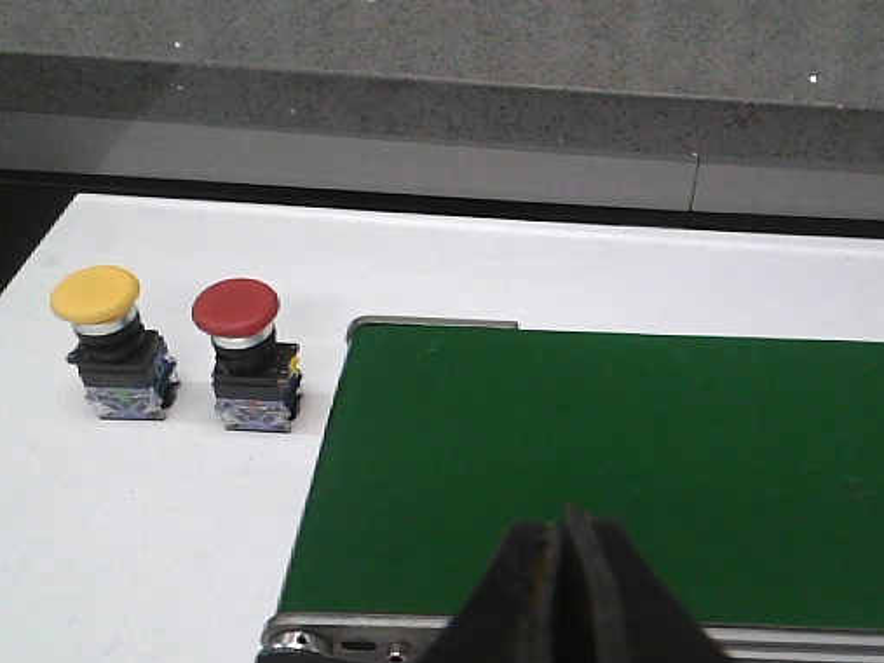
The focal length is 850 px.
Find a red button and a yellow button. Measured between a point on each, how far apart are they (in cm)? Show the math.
Red button: at (236, 306), depth ≈ 39.8 cm
Yellow button: at (96, 295), depth ≈ 39.8 cm
Offset across the image ≈ 6.4 cm
Depth offset = 39.8 − 39.8 = 0.0 cm
Straight-line distance = √(offset across the image² + depth offset²) = √(6.4² + 0.0²) = 6.4 cm
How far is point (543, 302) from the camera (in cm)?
52.4
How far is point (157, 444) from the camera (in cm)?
43.3
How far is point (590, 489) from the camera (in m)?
0.341
